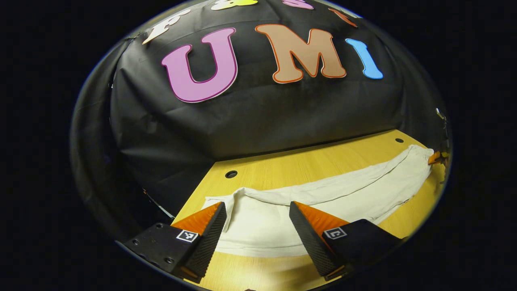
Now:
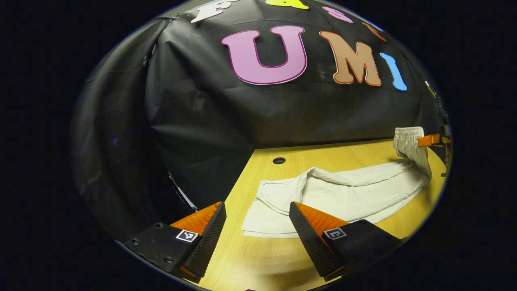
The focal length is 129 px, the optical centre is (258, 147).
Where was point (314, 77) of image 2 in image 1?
[251, 82]
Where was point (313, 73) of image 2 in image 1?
[249, 78]
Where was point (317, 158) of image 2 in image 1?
[269, 169]
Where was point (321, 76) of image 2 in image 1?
[260, 80]
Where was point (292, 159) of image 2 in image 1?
[244, 172]
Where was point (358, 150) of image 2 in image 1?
[320, 155]
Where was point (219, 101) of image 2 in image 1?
[167, 122]
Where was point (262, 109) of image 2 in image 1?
[204, 125]
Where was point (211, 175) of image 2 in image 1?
[179, 189]
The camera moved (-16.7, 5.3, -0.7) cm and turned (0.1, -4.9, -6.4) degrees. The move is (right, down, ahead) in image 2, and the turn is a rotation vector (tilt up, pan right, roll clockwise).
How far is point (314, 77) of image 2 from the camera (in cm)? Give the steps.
Match in image 1: (251, 82)
Lens distortion: too large to triangulate
Estimated depth ≈ 36.8 cm
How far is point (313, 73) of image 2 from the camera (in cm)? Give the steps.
Match in image 1: (249, 78)
Lens distortion: too large to triangulate
Estimated depth ≈ 36.1 cm
